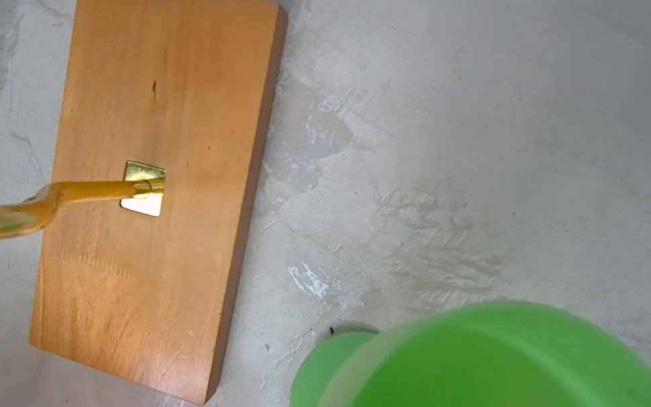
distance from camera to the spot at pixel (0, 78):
29.0 centimetres
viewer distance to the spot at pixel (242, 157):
24.4 centimetres
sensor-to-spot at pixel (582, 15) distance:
23.4 centimetres
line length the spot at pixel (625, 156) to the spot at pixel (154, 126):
24.6 centimetres
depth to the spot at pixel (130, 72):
25.2 centimetres
